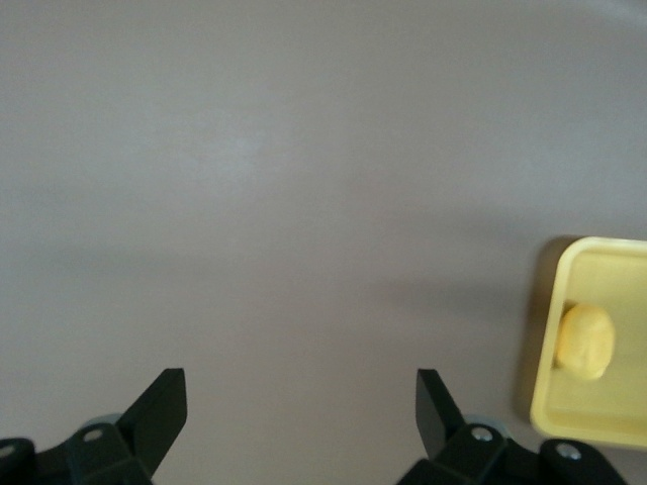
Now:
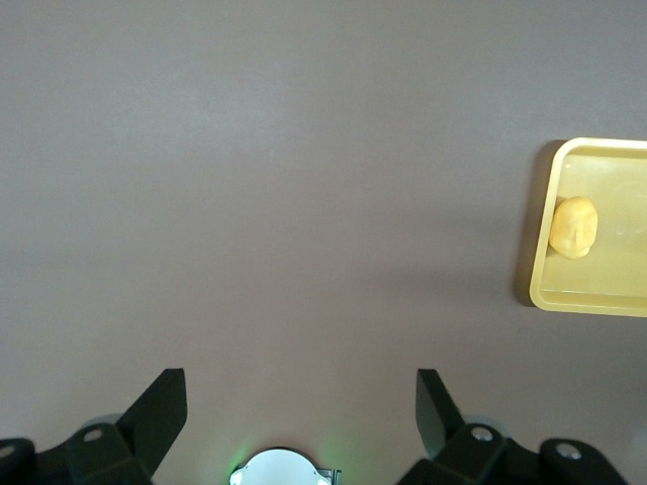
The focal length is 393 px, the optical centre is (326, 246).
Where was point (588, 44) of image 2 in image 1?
[603, 131]
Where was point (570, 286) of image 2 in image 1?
[581, 406]
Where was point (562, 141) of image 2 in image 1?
[571, 240]
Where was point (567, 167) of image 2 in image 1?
[578, 270]
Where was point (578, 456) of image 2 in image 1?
on the gripper
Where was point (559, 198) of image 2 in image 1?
[568, 303]
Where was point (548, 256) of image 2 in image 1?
[555, 369]
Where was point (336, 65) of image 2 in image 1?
[311, 141]
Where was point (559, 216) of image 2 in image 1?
[567, 328]
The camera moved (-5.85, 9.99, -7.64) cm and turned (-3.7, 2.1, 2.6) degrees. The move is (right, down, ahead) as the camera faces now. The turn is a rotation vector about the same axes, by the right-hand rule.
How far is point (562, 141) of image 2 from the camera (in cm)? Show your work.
Same point in image 1: (571, 240)
Lens distortion: small
Without the rotation = (571, 240) rotated by (3.7, -2.1, -2.6) degrees = (551, 204)
Parallax in y = 204 − 141 = 63 px
Pixels from centre = 204 − 246 = -42 px
Depth = (focal length × move down − pixels from centre × move ahead) ÷ parallax = (393 × 9.99 − (-42) × (-7.64)) ÷ 63 = (3926.07 − 320.88) ÷ 63 = 3605.19 ÷ 63 = 57.2 cm
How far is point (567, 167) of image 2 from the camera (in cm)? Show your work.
Same point in image 1: (578, 270)
Lens distortion: small
Without the rotation = (578, 270) rotated by (3.7, -2.1, -2.6) degrees = (558, 233)
Parallax in y = 233 − 167 = 66 px
Pixels from centre = 233 − 246 = -13 px
Depth = (focal length × move down − pixels from centre × move ahead) ÷ parallax = (393 × 9.99 − (-13) × (-7.64)) ÷ 66 = (3926.07 − 99.32) ÷ 66 = 3826.75 ÷ 66 = 58.0 cm
